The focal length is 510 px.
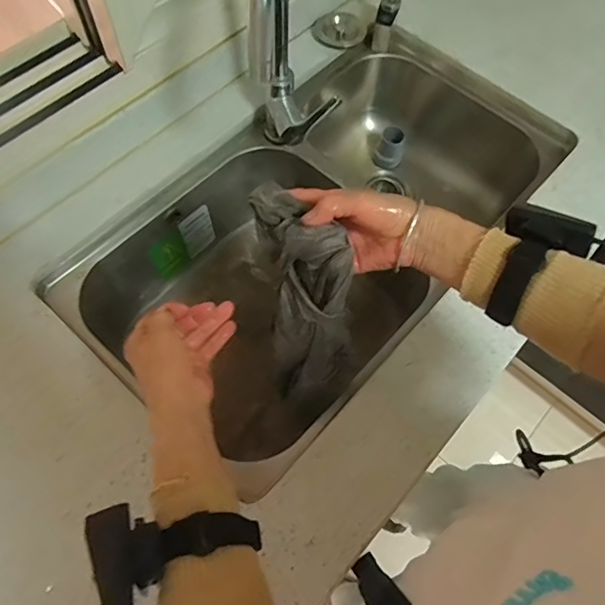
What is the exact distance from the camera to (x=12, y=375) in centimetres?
54.7

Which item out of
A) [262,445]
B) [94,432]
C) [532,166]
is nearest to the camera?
[94,432]

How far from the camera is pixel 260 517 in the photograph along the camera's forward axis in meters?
0.537

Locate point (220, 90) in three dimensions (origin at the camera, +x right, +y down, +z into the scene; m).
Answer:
(-0.124, -0.321, 0.779)

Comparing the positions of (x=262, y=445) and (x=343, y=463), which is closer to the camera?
(x=343, y=463)

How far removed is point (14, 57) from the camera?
2.268 ft

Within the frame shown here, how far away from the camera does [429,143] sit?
0.975 meters

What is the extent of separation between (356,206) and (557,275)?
0.556ft

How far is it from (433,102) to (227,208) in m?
0.420

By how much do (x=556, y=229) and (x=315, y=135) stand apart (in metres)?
0.688

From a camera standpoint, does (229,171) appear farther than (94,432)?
Yes

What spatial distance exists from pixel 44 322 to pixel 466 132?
29.62 inches

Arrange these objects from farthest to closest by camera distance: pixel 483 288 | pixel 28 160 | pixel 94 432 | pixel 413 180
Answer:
pixel 413 180, pixel 28 160, pixel 94 432, pixel 483 288

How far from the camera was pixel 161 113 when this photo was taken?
737 millimetres

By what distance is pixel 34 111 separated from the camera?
72.5 cm

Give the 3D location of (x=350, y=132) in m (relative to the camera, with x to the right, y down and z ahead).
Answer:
(0.094, -0.338, 1.018)

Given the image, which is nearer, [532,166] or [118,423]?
[118,423]

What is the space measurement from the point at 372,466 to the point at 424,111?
2.191 feet

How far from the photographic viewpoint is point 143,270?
2.660ft

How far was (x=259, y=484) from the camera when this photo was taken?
22.54 inches

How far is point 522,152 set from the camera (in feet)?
2.854

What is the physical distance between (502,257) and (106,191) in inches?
21.40

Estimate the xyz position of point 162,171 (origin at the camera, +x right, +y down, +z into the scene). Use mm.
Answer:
(-206, -193, 752)
